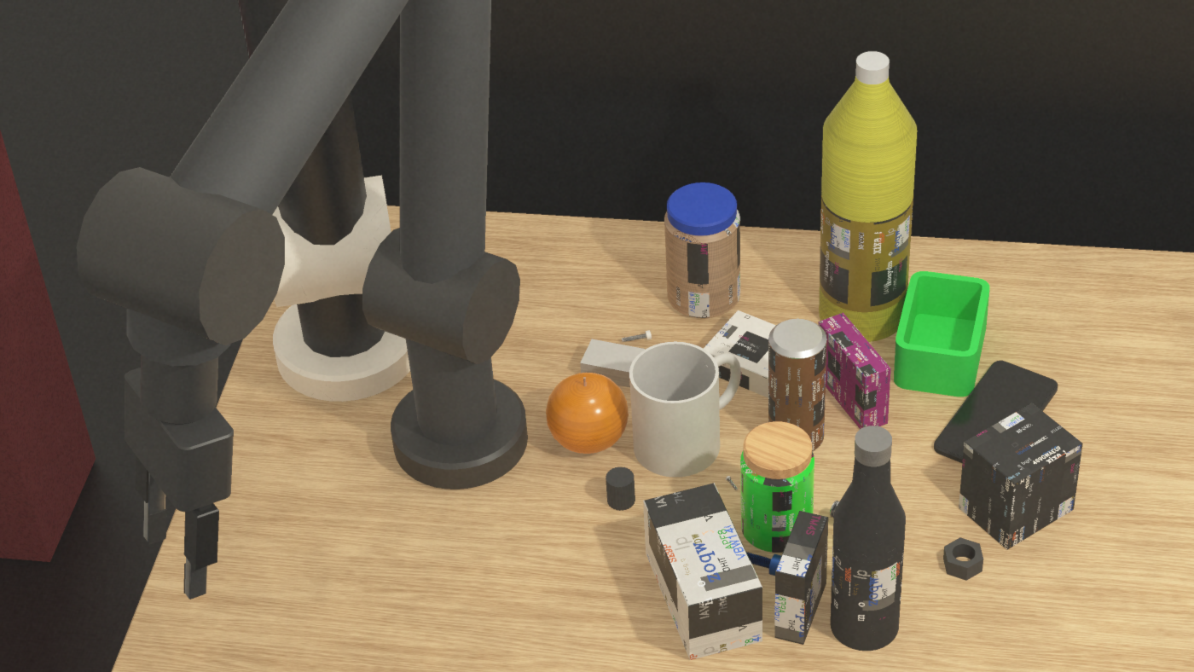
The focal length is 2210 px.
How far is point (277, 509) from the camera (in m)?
2.081
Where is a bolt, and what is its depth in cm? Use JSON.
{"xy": [765, 561], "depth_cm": 198.5}
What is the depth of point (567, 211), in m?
2.630
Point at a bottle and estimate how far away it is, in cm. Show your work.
Pixel: (868, 549)
Opposite edges: (833, 537), (904, 539)
Size in the image = √((904 - 833)² + (539 - 537)²) = 71 px
Actual size ≈ 5.8 cm
Distance = focal length × actual size / size in the image = 2210 × 5.8 / 71 = 180.5 cm
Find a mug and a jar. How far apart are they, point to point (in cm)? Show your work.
Mug: pixel (681, 424), depth ≈ 203.9 cm
Jar: pixel (703, 250), depth ≈ 217.9 cm
Offset in the image plane ≈ 16.8 cm
Depth offset = 217.9 - 203.9 = 14.0 cm
Total distance = √(offset in the image plane² + depth offset²) = √(16.8² + 14.0²) = 21.9 cm
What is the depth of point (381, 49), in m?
2.508
